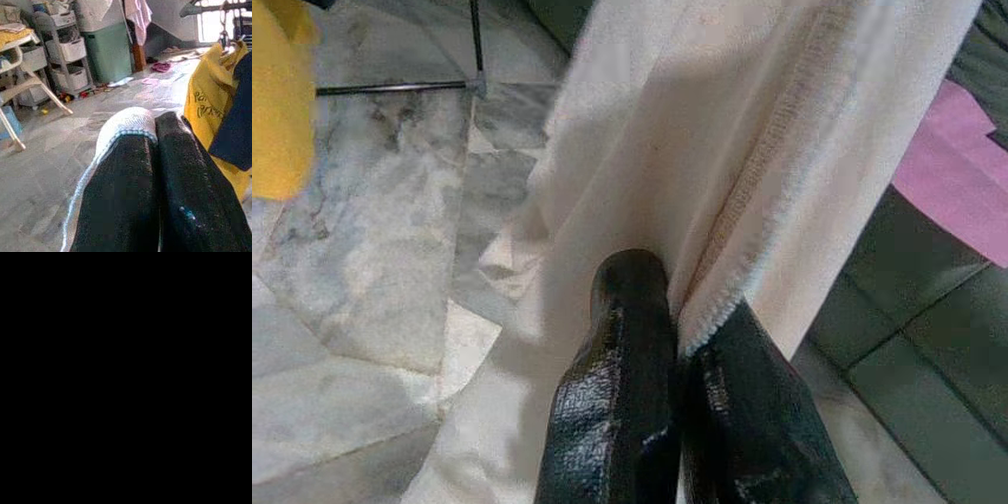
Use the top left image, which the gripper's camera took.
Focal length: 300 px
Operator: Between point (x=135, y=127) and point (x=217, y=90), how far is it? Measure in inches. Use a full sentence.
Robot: The direct distance between point (x=217, y=90) and point (x=135, y=127) works out to 28.2 inches.
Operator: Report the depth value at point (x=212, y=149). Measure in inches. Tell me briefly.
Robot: Point (x=212, y=149) is at a depth of 29.0 inches.
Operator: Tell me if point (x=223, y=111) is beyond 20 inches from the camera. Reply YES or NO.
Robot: YES
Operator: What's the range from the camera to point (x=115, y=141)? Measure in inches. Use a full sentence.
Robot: In this image, the depth of point (x=115, y=141) is roughly 2.7 inches.
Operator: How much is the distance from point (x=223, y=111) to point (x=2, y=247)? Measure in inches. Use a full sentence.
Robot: Point (x=2, y=247) lies at a distance from point (x=223, y=111) of about 41.7 inches.
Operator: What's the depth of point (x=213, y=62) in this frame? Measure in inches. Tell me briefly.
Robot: Judging by eye, point (x=213, y=62) is 28.8 inches from the camera.
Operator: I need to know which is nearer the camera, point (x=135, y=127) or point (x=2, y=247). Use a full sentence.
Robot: Between point (x=2, y=247) and point (x=135, y=127), the nearer to the camera turns out to be point (x=135, y=127).
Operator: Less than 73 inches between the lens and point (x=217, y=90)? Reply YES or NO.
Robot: YES
